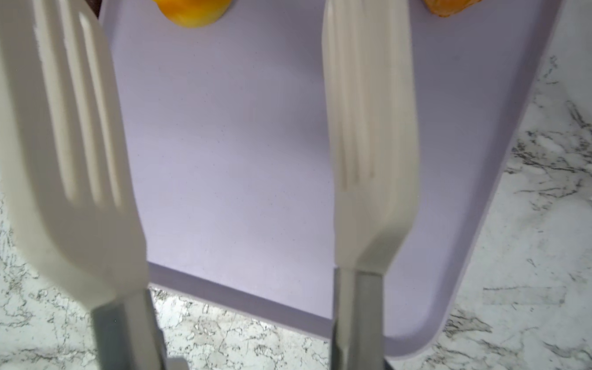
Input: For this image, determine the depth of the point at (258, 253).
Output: Approx. 8.2 inches
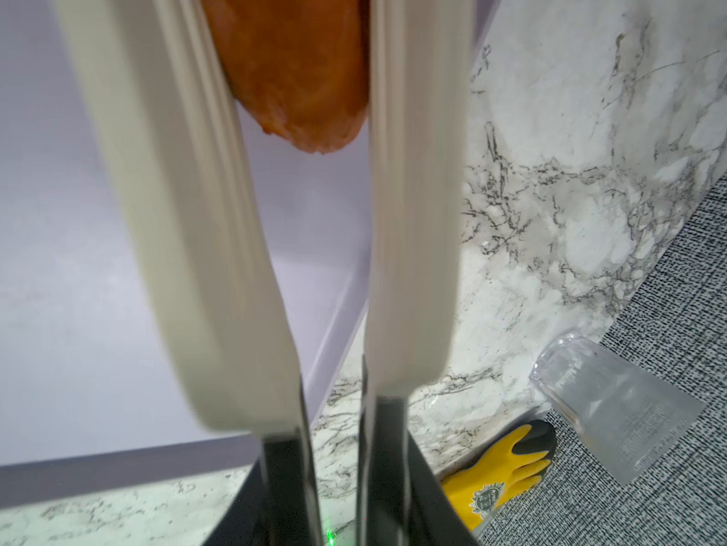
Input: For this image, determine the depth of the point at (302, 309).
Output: Approx. 5.6 inches
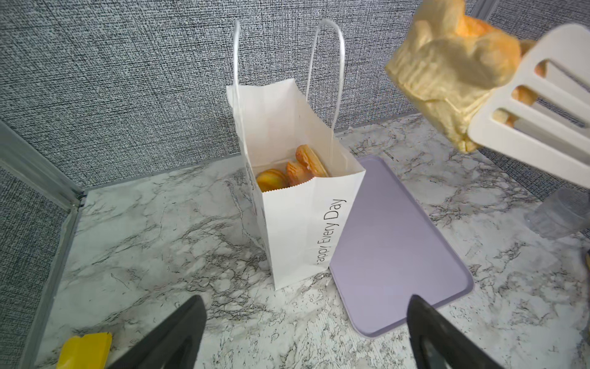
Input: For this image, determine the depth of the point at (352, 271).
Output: Approx. 16.4 inches
